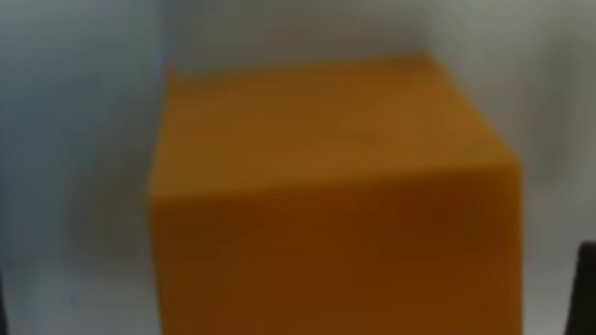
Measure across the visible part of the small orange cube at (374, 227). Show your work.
Actual span ≈ 4.1 cm
Endpoints: (150, 227), (521, 227)
Apparent span = 521 − 150 = 371 px
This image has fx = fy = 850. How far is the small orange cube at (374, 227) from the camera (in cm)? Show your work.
Distance from the camera = focal length × actual span / apparent span = 850 × 4.1 / 371 = 9.4 cm
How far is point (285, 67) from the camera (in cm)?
13.1
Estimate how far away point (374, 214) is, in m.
0.093
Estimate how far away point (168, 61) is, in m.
0.129
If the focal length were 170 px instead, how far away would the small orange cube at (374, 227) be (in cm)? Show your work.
Distance from the camera = focal length × actual span / apparent span = 170 × 4.1 / 371 = 1.9 cm
